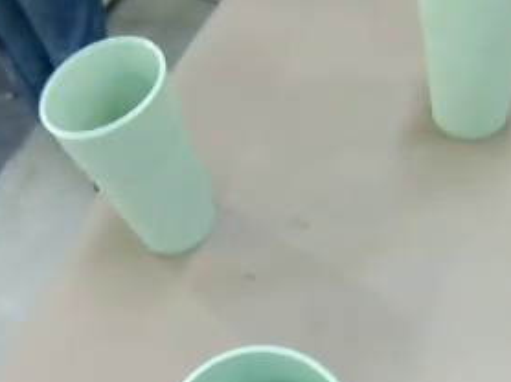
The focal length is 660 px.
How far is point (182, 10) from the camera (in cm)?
218.2
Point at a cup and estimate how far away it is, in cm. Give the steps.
Location: (135, 175)
Edges: (82, 168), (186, 130)
Apparent span = √((186 - 82)² + (168 - 130)²) = 111 px
Real span ≈ 7.5 cm
Depth = focal length × real span / apparent span = 660 × 7.5 / 111 = 44.6 cm
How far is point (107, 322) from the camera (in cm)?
50.2
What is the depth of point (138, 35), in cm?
214.2
